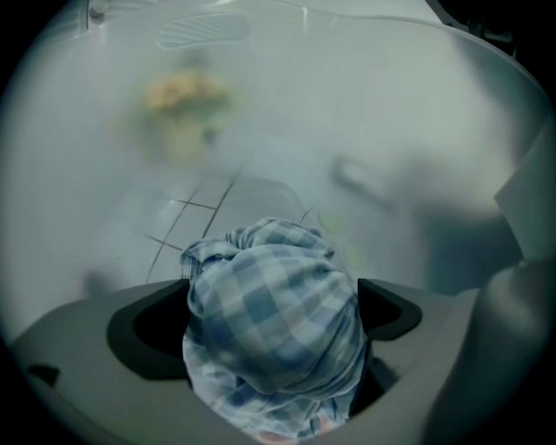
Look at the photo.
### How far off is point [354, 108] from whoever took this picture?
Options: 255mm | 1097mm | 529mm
255mm

